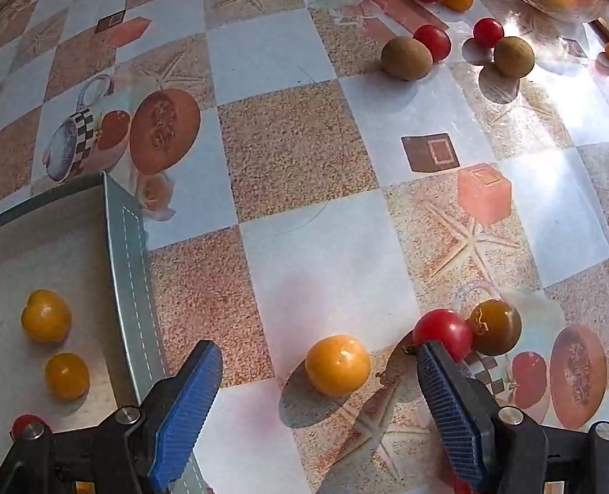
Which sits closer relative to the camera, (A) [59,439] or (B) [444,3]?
(A) [59,439]

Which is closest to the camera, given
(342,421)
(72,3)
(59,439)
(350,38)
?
(59,439)

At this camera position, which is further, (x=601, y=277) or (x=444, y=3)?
(x=444, y=3)

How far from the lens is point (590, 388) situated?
121 mm

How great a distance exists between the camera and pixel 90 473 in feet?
0.192

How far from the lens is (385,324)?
137 millimetres

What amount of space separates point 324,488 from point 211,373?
7.3 centimetres

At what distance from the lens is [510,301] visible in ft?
0.445

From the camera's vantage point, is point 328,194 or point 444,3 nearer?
point 328,194

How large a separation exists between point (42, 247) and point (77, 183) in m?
0.058

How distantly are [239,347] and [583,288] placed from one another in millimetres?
167

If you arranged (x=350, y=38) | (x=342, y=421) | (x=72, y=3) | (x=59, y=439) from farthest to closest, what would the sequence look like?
(x=72, y=3) → (x=350, y=38) → (x=342, y=421) → (x=59, y=439)

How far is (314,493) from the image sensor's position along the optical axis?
12.1cm

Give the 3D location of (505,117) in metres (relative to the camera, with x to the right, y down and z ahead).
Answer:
(0.107, -0.070, 0.158)

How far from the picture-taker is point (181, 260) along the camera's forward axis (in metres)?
0.148

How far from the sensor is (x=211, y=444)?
0.128 m

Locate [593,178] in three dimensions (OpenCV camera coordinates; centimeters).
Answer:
(16.4, -4.1, 14.7)

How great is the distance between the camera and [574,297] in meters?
0.133

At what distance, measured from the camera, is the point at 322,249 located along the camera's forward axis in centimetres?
14.6

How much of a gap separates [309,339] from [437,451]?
0.075 meters

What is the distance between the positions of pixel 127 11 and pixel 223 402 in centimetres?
27.1

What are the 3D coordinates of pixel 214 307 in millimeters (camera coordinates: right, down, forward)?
(-38, 25, 142)

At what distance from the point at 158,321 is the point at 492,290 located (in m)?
0.147
